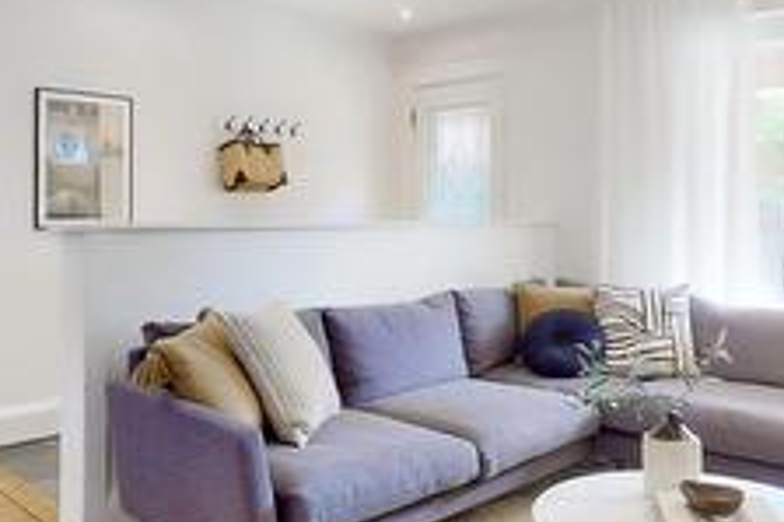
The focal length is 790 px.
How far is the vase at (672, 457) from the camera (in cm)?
215.0
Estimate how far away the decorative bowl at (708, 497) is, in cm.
194.7
